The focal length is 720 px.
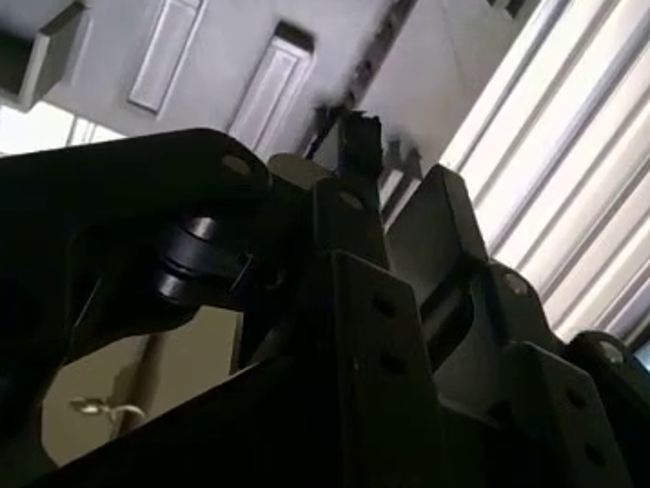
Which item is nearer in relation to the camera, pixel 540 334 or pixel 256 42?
pixel 540 334

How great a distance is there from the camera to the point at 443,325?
12.3 centimetres

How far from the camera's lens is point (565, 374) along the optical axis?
9.3 cm

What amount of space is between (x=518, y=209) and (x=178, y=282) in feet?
0.861

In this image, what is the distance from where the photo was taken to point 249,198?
0.106 meters

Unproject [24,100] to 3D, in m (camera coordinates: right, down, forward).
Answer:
(-0.109, -0.052, 0.264)

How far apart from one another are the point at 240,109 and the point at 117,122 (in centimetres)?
5.5

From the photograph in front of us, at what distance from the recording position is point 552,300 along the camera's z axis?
36.9 cm

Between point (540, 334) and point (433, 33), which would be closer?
point (540, 334)

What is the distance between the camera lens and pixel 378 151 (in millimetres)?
137

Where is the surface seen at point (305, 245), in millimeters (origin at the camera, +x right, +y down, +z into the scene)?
(-3, 0, 106)

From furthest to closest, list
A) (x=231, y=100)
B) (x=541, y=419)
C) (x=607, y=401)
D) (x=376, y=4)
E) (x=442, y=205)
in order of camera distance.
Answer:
1. (x=231, y=100)
2. (x=376, y=4)
3. (x=442, y=205)
4. (x=607, y=401)
5. (x=541, y=419)

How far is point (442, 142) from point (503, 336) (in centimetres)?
21.6

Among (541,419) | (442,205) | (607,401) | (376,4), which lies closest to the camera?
(541,419)

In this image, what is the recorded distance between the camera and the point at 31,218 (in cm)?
8.2

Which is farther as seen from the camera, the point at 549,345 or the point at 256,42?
the point at 256,42

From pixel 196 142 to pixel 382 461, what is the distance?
0.190ft

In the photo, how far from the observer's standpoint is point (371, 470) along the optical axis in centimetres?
6.6

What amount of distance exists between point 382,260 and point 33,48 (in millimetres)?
207

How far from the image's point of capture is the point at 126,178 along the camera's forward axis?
94 mm

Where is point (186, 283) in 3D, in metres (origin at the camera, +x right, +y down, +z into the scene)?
(-0.020, 0.006, 0.105)

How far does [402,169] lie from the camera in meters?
0.304

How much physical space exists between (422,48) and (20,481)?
252 mm
